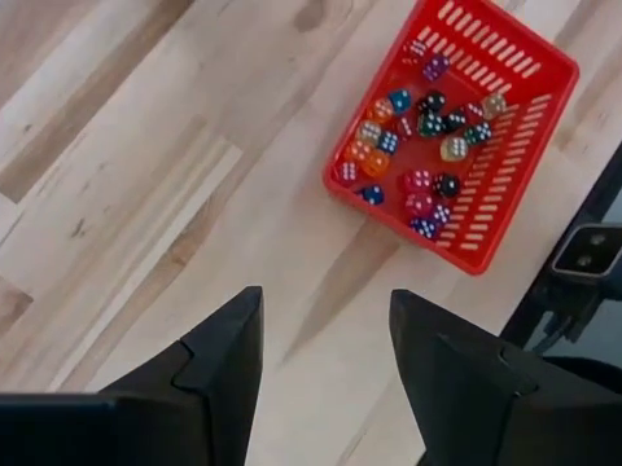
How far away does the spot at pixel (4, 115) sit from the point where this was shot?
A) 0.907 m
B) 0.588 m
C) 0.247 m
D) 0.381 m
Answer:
C
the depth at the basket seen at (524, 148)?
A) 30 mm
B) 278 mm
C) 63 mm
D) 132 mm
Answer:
B
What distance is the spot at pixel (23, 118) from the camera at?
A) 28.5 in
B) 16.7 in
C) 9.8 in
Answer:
C
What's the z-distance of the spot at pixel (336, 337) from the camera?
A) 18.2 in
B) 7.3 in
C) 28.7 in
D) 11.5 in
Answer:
D
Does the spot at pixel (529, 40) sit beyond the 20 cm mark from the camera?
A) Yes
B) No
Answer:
A
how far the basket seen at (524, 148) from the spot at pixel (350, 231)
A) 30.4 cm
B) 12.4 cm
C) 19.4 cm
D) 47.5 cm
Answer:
B
